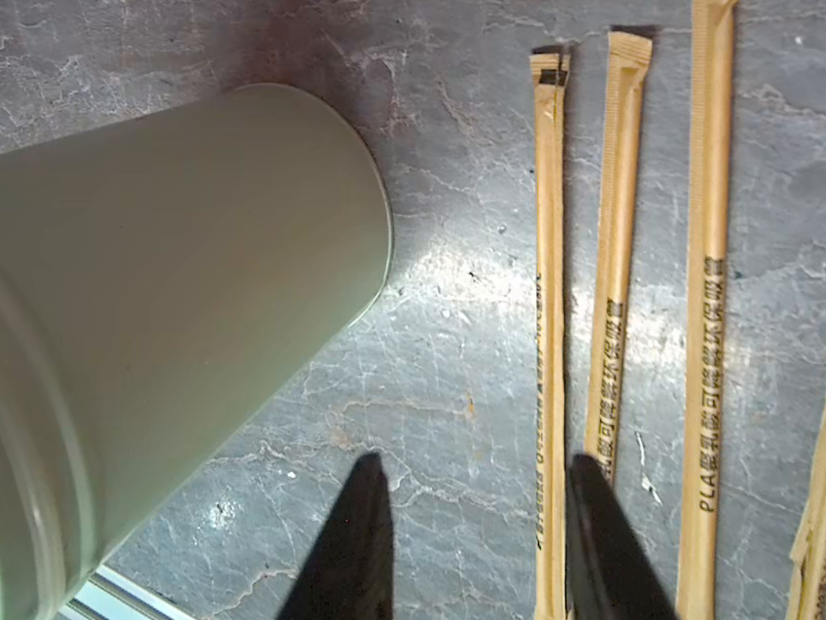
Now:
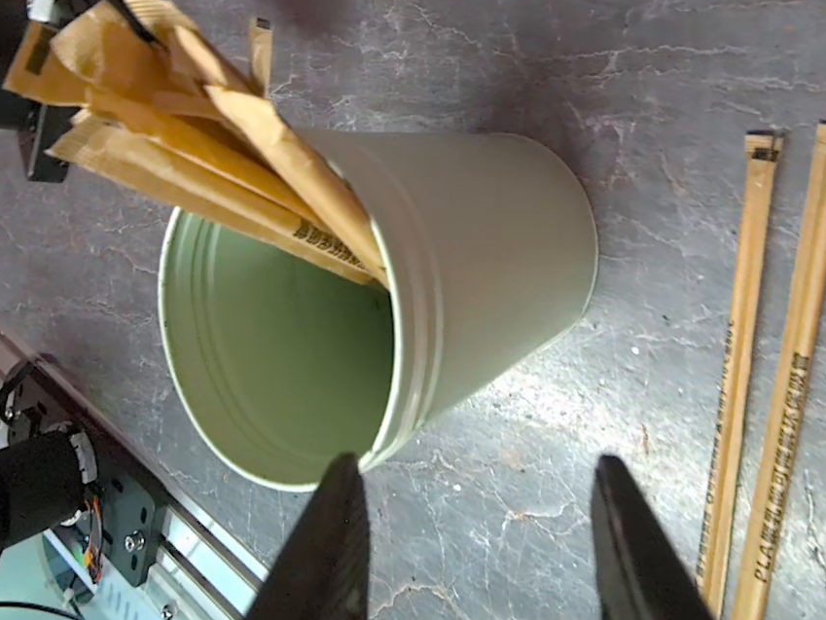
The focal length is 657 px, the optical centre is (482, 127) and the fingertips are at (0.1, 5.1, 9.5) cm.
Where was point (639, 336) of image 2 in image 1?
[448, 297]
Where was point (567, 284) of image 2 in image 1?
[355, 262]
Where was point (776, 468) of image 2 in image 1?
[602, 420]
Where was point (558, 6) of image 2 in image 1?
out of view
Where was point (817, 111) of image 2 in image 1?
[607, 15]
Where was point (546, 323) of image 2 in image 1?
[334, 313]
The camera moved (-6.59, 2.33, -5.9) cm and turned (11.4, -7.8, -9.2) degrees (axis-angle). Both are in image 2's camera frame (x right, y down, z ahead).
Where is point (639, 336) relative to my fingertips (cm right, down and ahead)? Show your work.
Match in image 1: (448, 297)
Lens distortion: small
Without the rotation = (448, 297) rotated by (-11.4, 7.8, 9.2) degrees = (498, 445)
Shift in x = 498 − 639 = -141 px
Pixels from centre = 498 − 482 = 16 px
Depth = (focal length × move right − pixels from centre × move ahead) ÷ shift = (657 × (-6.59) − 16 × (-5.9)) ÷ (-141) = (-4329.63 − (-94.4)) ÷ (-141) = -4235.23 ÷ (-141) = 30.0 cm
Right of the camera ≈ 7.2 cm
Down from the camera ≈ 8.9 cm
From the fingertips = (right, down, depth) − fingertips = (7.2, 8.9, 30.0) − (0.1, 5.1, 9.5) = (7.1, 3.8, 20.5) cm
Between the fingers? no
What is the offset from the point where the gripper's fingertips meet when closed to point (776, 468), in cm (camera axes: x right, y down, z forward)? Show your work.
Match in image 1: (602, 420)
Lens distortion: small
Without the rotation = (602, 420) rotated by (-11.4, 7.8, 9.2) degrees = (650, 634)
Shift in y = 634 − 468 = 166 px
Pixels from centre = 634 − 127 = 507 px
Depth = (focal length × move down − pixels from centre × move ahead) ÷ shift = (657 × 2.33 − 507 × (-5.9)) ÷ 166 = (1530.81 − (-2991.3)) ÷ 166 = 4522.11 ÷ 166 = 27.2 cm
Right of the camera ≈ 12.2 cm
Down from the camera ≈ 13.2 cm
From the fingertips = (right, down, depth) − fingertips = (12.2, 13.2, 27.2) − (0.1, 5.1, 9.5) = (12.1, 8.1, 17.7) cm
Between the fingers? no
